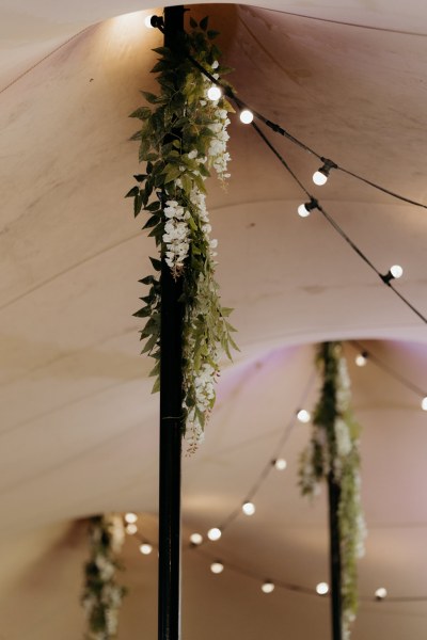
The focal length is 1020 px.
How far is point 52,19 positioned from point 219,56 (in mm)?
956

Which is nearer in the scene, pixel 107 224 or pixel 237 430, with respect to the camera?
pixel 107 224

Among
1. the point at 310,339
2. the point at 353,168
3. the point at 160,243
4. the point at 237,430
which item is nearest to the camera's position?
the point at 160,243

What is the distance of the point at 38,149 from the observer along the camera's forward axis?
5.07m

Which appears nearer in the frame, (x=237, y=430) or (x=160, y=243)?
(x=160, y=243)

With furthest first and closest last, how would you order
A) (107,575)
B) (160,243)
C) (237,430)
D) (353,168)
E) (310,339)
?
(107,575), (237,430), (310,339), (353,168), (160,243)

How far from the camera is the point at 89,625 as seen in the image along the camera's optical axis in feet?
40.7

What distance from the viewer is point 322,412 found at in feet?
32.8

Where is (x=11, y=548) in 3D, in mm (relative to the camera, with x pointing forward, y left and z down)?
(11633, 2314, 2619)

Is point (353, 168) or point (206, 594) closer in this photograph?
point (353, 168)

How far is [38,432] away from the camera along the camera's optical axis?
826cm

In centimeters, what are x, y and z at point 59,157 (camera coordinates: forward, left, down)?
(520, 79, -83)

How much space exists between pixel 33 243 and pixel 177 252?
1753 millimetres

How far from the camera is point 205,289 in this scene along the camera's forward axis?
14.1 ft

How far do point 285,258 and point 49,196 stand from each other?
202 centimetres

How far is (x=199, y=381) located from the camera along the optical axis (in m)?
4.25

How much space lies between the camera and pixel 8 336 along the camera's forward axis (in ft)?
21.9

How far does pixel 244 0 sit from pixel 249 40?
1.03 meters

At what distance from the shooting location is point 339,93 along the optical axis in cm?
499

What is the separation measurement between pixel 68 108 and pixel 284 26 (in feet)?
3.66

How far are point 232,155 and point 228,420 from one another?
4536 mm

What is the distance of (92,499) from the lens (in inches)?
430

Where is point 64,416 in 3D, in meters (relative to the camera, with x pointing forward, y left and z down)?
(8.20, 1.20, 0.78)
